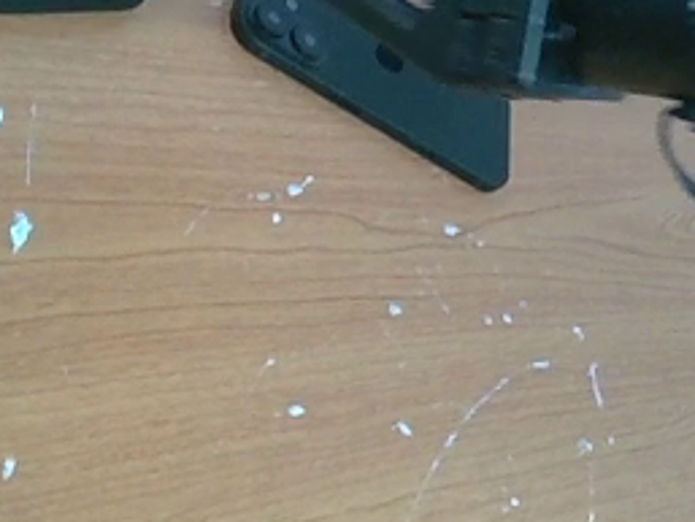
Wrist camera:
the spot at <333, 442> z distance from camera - 362 millimeters
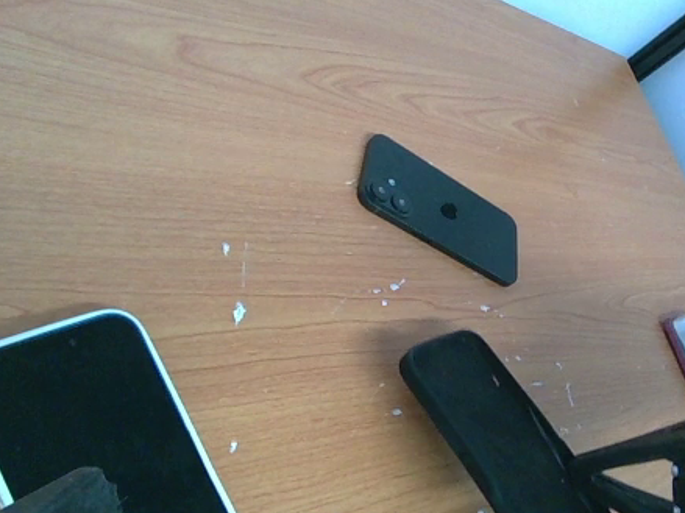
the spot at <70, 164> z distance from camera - 320 millimeters
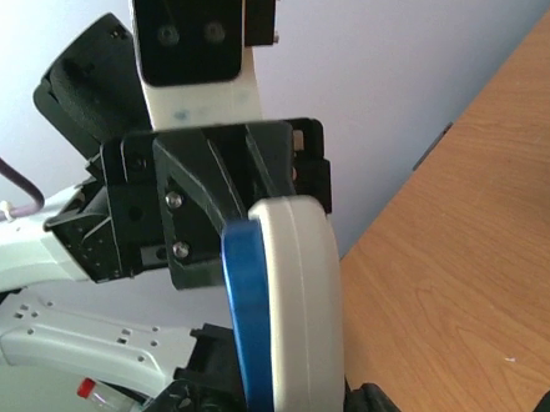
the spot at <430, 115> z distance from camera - 730 millimeters
